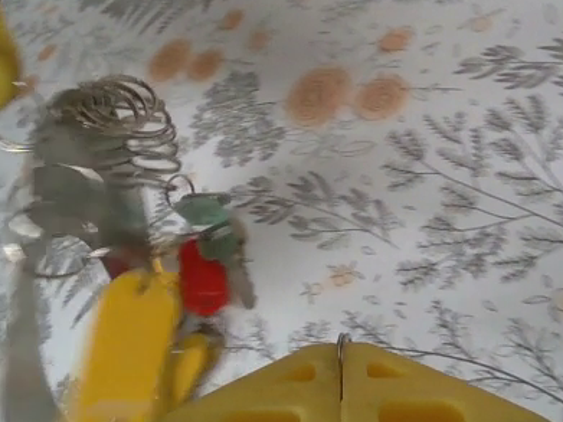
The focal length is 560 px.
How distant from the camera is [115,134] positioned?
213 mm

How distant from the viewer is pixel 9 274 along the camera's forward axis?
403mm

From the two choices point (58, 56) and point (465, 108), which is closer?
point (465, 108)

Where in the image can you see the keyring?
(107, 136)

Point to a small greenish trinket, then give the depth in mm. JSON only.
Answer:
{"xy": [206, 208], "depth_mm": 313}

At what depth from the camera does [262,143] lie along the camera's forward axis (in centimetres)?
32.6

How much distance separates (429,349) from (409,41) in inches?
6.52

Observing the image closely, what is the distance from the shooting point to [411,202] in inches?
10.16

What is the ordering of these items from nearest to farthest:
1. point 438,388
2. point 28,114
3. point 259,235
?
point 438,388, point 259,235, point 28,114

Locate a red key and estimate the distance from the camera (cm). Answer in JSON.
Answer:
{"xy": [202, 275], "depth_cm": 28.3}

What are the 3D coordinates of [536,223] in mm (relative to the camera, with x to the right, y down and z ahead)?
(104, 5, 222)

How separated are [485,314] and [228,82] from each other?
0.224 meters

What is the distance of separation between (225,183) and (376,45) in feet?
0.385

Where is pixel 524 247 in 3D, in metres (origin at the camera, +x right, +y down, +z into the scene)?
(0.099, 0.015, 0.222)

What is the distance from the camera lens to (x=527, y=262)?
219 mm

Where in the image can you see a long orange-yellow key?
(127, 350)

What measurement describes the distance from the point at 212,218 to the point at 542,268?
17.1cm

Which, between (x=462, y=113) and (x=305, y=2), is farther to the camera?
(x=305, y=2)

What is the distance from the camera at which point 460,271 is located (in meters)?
0.233

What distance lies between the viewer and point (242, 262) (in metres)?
0.297

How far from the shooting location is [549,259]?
214 mm
